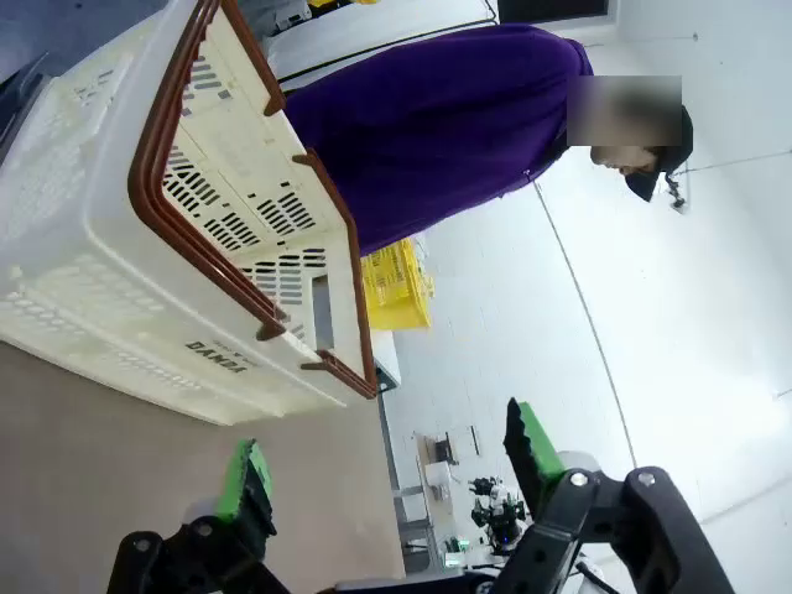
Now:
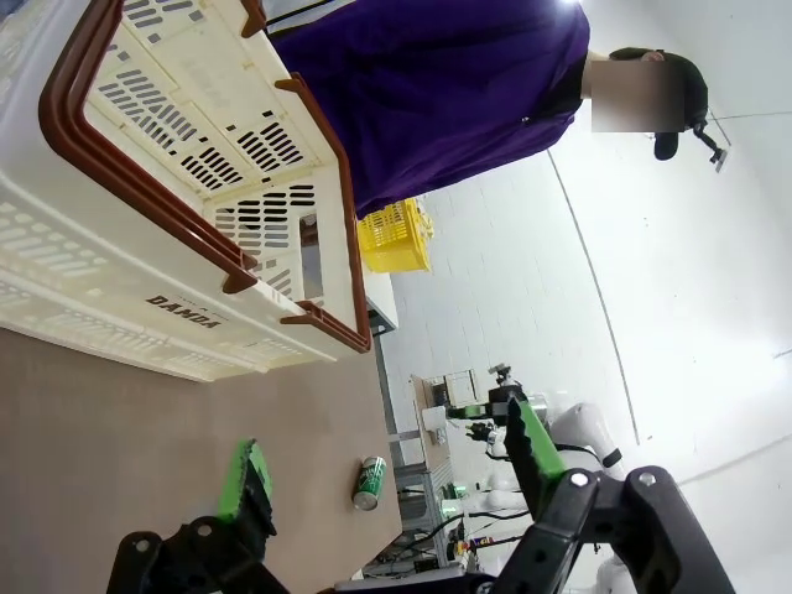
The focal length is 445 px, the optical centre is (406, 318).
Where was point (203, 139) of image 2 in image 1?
[226, 204]
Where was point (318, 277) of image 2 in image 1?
[329, 332]
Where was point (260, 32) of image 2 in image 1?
[280, 112]
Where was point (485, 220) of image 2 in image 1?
[485, 279]
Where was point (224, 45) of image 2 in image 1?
[248, 121]
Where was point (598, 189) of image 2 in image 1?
[595, 245]
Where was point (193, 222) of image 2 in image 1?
[236, 277]
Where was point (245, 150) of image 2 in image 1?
[263, 216]
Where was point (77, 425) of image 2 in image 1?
[112, 454]
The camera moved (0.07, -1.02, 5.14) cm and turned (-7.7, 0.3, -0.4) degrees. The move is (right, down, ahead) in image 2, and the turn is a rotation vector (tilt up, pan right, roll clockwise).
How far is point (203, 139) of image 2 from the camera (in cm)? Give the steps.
Same point in image 1: (226, 204)
Lens distortion: too large to triangulate
Depth ≈ 44.2 cm
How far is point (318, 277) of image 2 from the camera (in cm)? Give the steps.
Same point in image 1: (329, 332)
Lens distortion: small
With the camera's turn undone = (329, 332) rotated by (7.7, -0.3, 0.4) degrees = (326, 271)
Parallax in x = 326 − 318 = 8 px, too small to triangulate
Depth ≈ 48.4 cm
